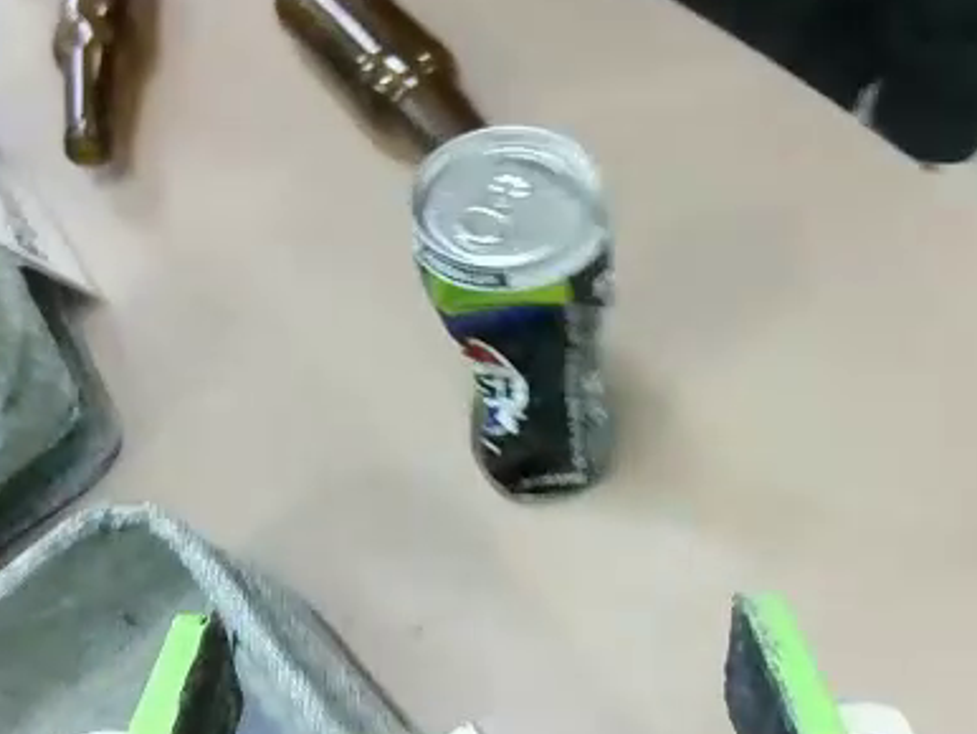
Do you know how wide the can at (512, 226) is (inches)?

1.8

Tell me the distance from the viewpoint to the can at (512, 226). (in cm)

24.3

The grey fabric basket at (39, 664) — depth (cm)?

30.4

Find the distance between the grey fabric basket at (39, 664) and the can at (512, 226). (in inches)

9.1

